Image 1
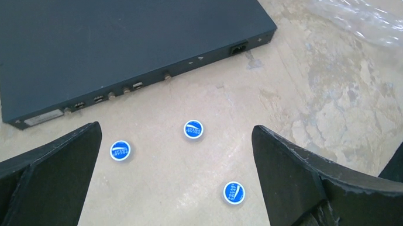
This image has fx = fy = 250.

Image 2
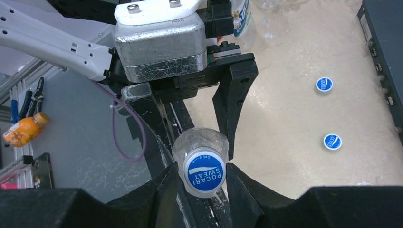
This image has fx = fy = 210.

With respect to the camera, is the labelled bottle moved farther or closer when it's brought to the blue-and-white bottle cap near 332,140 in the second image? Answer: farther
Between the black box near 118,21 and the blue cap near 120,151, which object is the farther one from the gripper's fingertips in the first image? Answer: the black box
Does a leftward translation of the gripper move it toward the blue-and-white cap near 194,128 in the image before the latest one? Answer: no
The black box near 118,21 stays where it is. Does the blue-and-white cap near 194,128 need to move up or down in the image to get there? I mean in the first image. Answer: up
